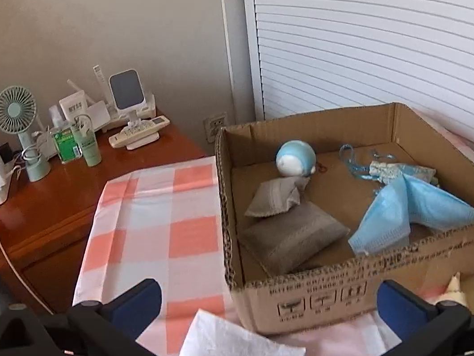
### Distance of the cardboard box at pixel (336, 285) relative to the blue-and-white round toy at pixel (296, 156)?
About 182 mm, straight-line.

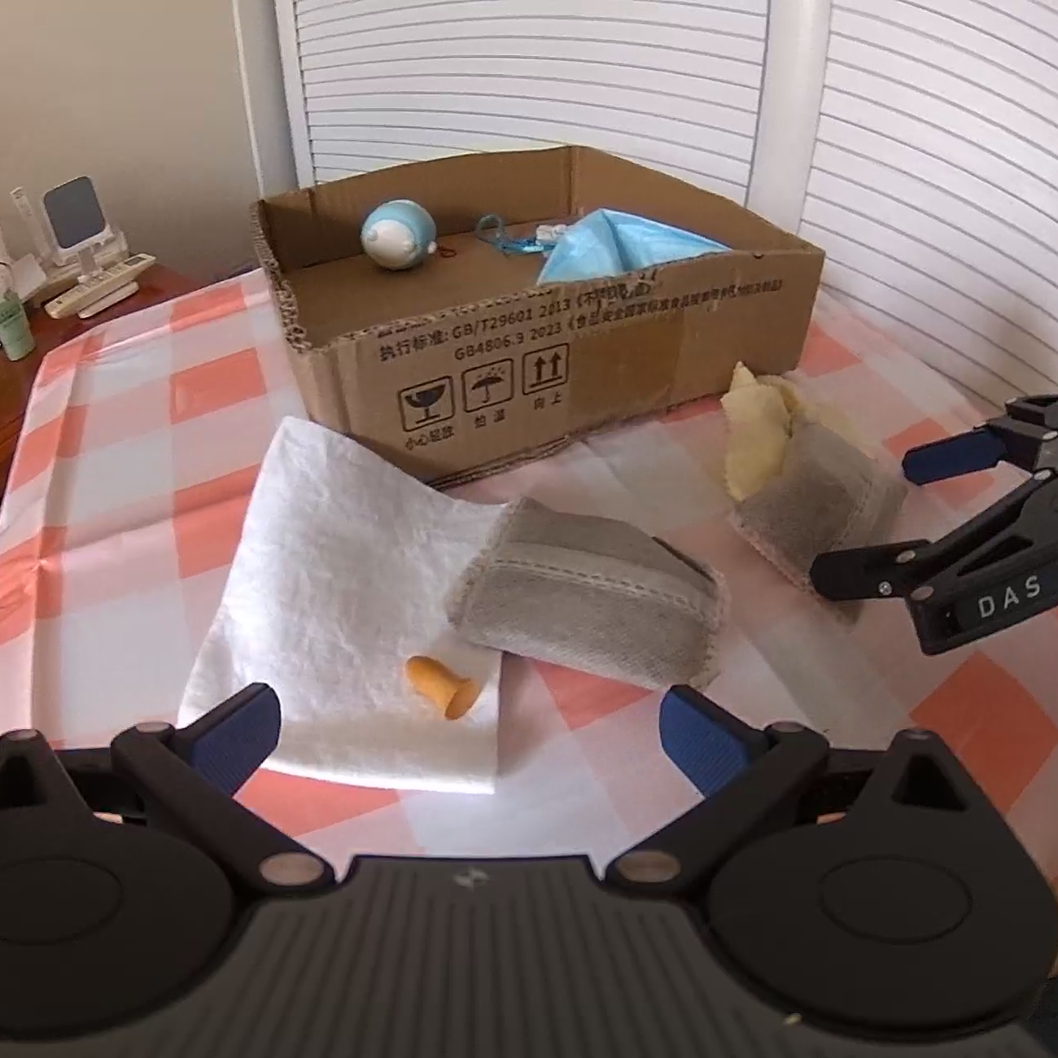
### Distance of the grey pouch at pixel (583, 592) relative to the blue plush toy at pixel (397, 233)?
About 262 mm, straight-line.

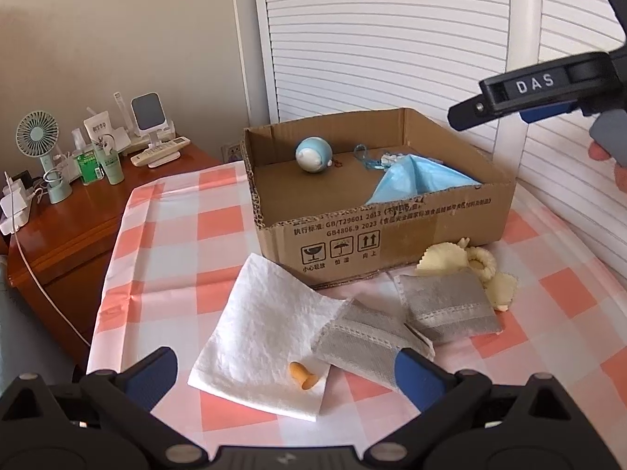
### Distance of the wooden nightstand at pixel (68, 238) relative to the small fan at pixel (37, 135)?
About 268 mm, straight-line.

